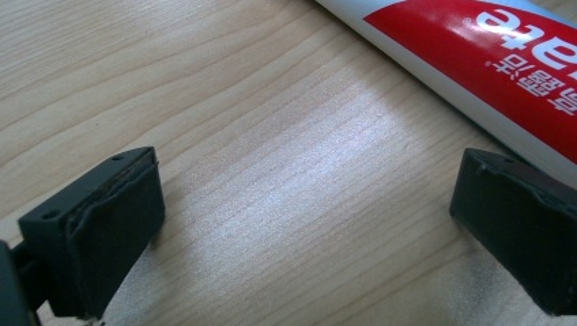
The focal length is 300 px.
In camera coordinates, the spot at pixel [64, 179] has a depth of 0.099m.
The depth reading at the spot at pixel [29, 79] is 0.114m.
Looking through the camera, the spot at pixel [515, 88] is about 0.087m away.
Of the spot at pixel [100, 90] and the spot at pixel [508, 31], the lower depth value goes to the spot at pixel [508, 31].
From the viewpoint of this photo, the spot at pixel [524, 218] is 0.063m away.
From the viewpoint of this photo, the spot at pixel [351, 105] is 0.113m away.
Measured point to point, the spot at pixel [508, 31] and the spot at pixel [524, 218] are 0.059m apart.
